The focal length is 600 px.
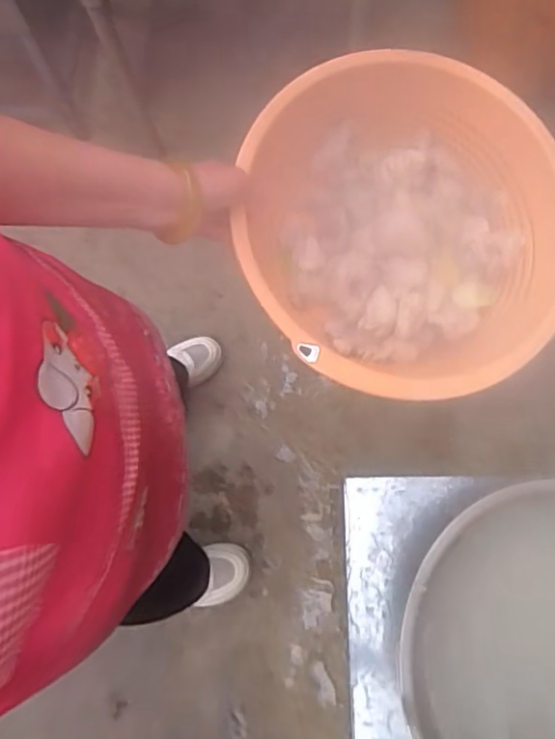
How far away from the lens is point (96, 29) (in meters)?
1.550

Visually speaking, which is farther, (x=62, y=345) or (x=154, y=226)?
(x=154, y=226)

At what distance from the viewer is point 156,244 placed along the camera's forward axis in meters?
1.531

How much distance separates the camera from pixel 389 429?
1.385 m

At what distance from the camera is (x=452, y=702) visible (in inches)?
29.61

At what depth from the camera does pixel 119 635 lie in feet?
4.504

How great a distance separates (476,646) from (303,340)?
0.461 m

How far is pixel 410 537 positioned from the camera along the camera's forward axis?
0.851m

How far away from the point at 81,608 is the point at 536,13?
1.288m

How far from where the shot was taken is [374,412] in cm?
139.6

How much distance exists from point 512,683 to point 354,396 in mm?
745

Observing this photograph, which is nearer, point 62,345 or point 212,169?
point 62,345

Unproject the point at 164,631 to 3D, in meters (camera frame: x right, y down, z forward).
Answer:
(-0.227, 0.505, 1.375)

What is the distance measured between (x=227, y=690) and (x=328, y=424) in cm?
55.9

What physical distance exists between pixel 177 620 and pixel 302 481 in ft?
1.229

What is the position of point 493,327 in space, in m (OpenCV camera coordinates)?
(0.228, -0.054, 0.623)

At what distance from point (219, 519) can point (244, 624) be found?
207 mm

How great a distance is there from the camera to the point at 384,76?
1.922 feet

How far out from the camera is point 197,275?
1522mm

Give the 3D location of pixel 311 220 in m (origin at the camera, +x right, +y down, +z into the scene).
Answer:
(0.041, -0.181, 0.669)
